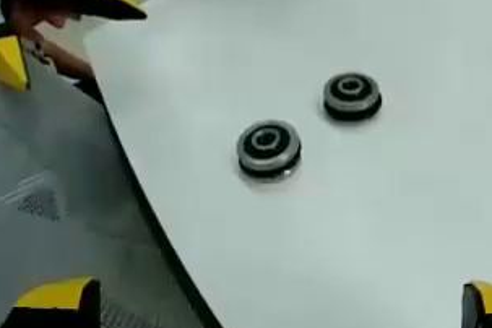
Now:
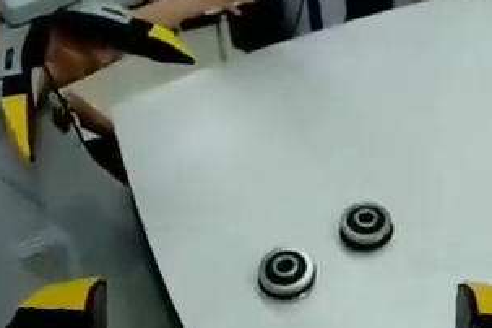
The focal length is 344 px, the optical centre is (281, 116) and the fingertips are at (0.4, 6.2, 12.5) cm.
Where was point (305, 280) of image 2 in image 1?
[289, 153]
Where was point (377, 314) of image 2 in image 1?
[372, 187]
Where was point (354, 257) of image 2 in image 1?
[341, 127]
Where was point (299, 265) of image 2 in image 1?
[281, 137]
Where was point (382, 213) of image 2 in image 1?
[368, 82]
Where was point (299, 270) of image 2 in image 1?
[281, 142]
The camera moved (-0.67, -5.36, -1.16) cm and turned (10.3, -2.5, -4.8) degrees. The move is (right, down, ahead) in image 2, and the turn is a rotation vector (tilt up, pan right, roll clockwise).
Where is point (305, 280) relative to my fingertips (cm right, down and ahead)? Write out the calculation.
In image 1: (289, 153)
Lens distortion: too large to triangulate
Depth by eye ≈ 22.3 cm
Right of the camera ≈ 1.7 cm
Down from the camera ≈ 11.6 cm
Offset = (right, down, depth) - fingertips = (1.7, 11.6, 22.3) - (0.4, 6.2, 12.5) = (1.3, 5.4, 9.8) cm
Between the fingers? no
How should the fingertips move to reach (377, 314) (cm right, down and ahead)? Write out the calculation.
In image 1: (372, 187)
Lens distortion: too large to triangulate
Depth by eye ≈ 20.7 cm
Right of the camera ≈ 6.7 cm
Down from the camera ≈ 14.0 cm
Offset = (right, down, depth) - fingertips = (6.7, 14.0, 20.7) - (0.4, 6.2, 12.5) = (6.3, 7.8, 8.2) cm
Between the fingers? no
